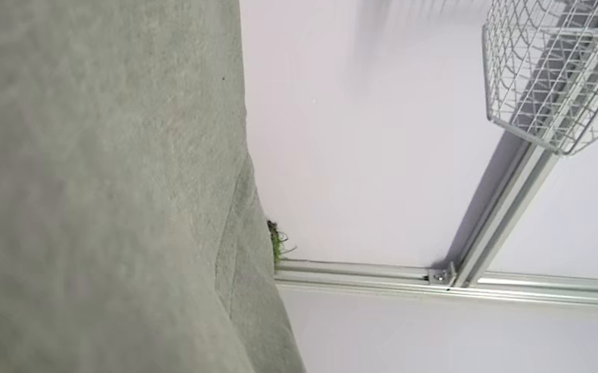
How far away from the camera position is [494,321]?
90.7cm

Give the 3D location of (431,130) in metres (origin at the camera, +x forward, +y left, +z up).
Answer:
(0.697, -0.146, 0.060)

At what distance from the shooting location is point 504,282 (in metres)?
0.91

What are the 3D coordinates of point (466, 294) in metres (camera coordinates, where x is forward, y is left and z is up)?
(0.913, -0.249, -0.166)

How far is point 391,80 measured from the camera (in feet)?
2.10

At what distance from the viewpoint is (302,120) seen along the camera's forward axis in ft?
2.21

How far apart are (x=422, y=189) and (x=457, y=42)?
22.2 centimetres

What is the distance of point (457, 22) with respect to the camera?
0.59 meters

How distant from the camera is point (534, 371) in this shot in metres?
0.87

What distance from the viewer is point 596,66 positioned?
597mm

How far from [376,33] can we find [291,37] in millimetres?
85

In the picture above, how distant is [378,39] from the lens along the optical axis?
0.60m

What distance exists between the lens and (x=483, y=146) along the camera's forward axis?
722 millimetres

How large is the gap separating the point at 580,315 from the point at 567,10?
554mm

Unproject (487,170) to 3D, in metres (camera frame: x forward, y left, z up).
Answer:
(0.756, -0.224, 0.014)
